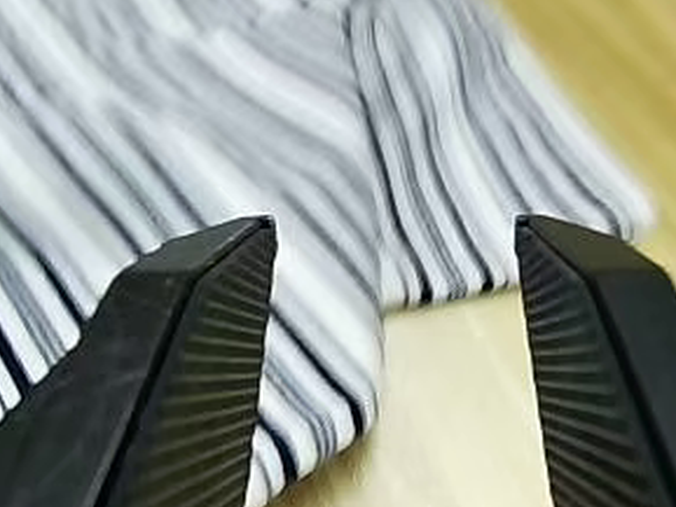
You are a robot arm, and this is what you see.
**Checking: how far is the spot at pixel (412, 412) from my camera right now?**
about 0.167m

**Checking: how far is the spot at pixel (228, 176) from my camera right now?**
about 0.193m

**Checking: how far is the spot at pixel (440, 377) from my camera right now?**
about 0.172m

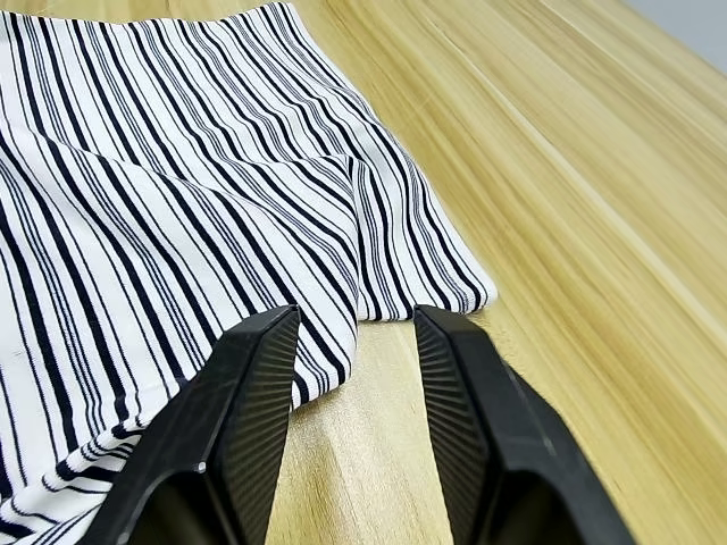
**Checking: how far is the spot at pixel (209, 257) from my camera right now?**
about 0.160m

**Checking: how far is the spot at pixel (275, 221) from my camera right now?**
about 0.179m

**Checking: how far is the spot at pixel (184, 125) from my camera right now?**
about 0.215m

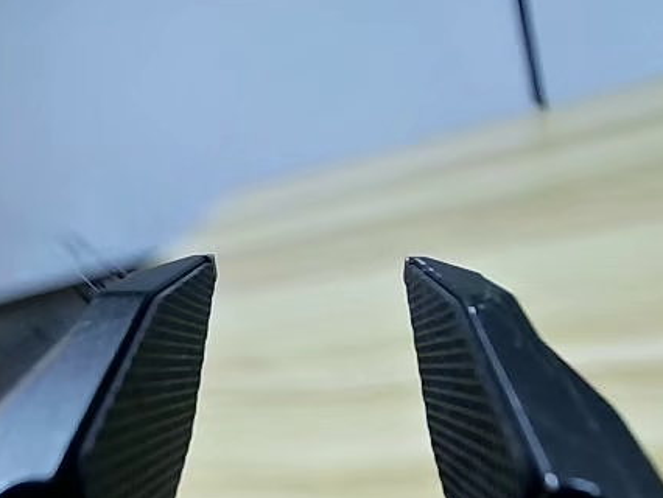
**Checking: how far is the spot at pixel (133, 302) from my camera right now?**
about 0.070m

**Checking: how far is the spot at pixel (408, 282) from my camera right now?**
about 0.098m

**Checking: how far is the spot at pixel (153, 338) from my camera right now?**
about 0.067m

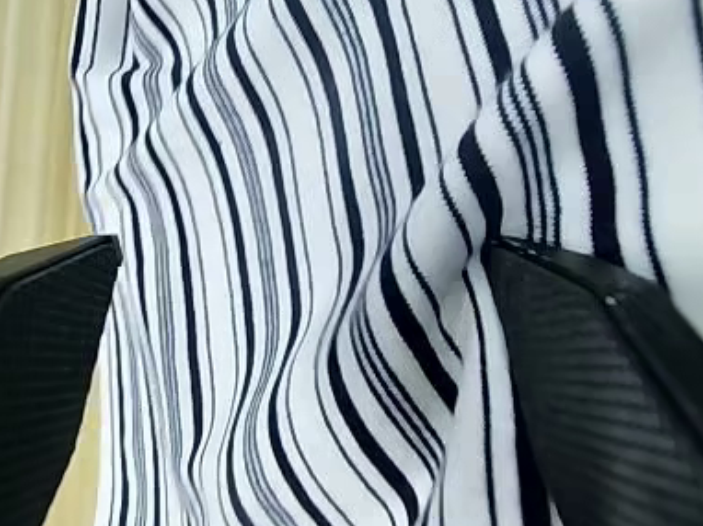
**Checking: how far is the spot at pixel (405, 265) from my camera right now?**
about 0.105m

**Checking: how far is the spot at pixel (470, 37) from my camera right now?**
about 0.099m

**Checking: how far is the spot at pixel (216, 230) from my camera right now?**
about 0.151m

